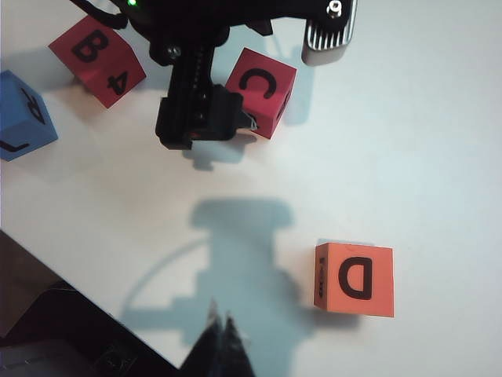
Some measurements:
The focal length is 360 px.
Query: To move the orange block at column 354, row 276 onto the spot of the blue cube at column 27, row 129 by the shortest path, which way does it go in the image, left or right?
Result: Left
Query: Ranked by vertical place in the image, with rank 1 nearest the top edge, which of the orange block at column 354, row 276 or the blue cube at column 27, row 129 has the higher-numbered rank?
Result: The orange block
Query: Which one, the blue cube at column 27, row 129 or the orange block at column 354, row 276, is not the leftmost of the two?
Result: The orange block
